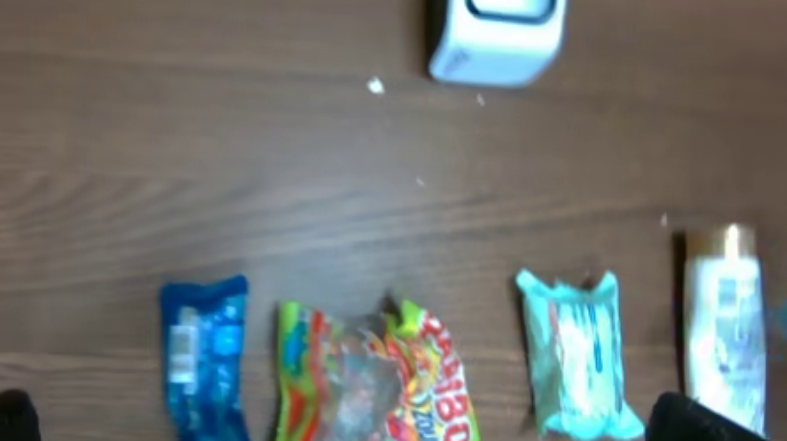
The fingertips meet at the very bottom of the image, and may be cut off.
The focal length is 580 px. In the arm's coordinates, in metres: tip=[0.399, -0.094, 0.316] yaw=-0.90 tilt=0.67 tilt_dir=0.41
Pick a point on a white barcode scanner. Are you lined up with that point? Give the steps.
White barcode scanner: pixel (502, 9)
Going straight down, the gripper lands at: (239, 351)
Offset right in the picture ≈ 0.175 m
Offset up in the picture ≈ 0.243 m
Picture right, in the arm's axes = (cos(yaw), sin(yaw)) = (cos(-0.90), sin(-0.90)) = (0.622, -0.783)
Picture up, in the arm's axes = (-sin(yaw), cos(yaw)) = (0.783, 0.622)
Move = offset right * picture right + offset up * picture up = 0.175 * (0.622, -0.783) + 0.243 * (0.783, 0.622) = (0.299, 0.014) m
Target = tip + move = (0.399, -0.094) + (0.299, 0.014) = (0.698, -0.080) m
Length of the move = sqrt(0.299^2 + 0.014^2) = 0.299 m
Lined up (within 0.02 m)? 0.299 >= 0.02, so no
